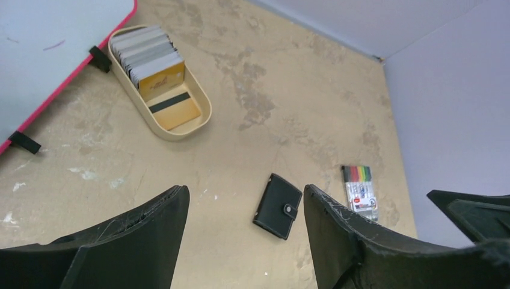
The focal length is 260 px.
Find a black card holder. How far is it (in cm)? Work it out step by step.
Position in the image: (276, 211)
Opposite edges: (269, 231), (288, 183)
Apparent size = √((288 − 269)² + (231 − 183)²) = 52 px
Physical size ≈ 10.2 cm
Depth = focal length × physical size / apparent size = 260 × 10.2 / 52 = 51.0 cm
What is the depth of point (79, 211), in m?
0.34
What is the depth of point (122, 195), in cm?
37.3
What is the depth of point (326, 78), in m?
0.71
